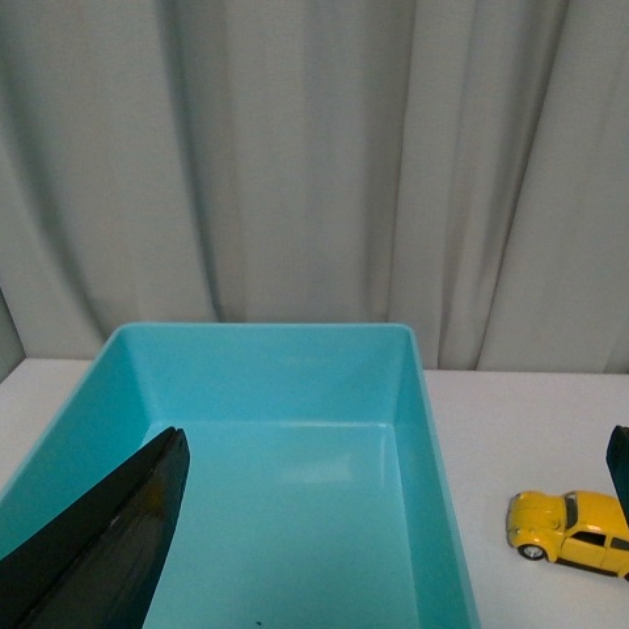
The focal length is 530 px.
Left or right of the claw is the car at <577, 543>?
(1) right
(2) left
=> (1) right
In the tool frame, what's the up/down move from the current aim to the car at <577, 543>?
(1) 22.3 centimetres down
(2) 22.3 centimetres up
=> (1) 22.3 centimetres down
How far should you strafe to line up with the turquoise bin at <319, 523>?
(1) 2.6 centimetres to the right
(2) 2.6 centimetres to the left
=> (2) 2.6 centimetres to the left
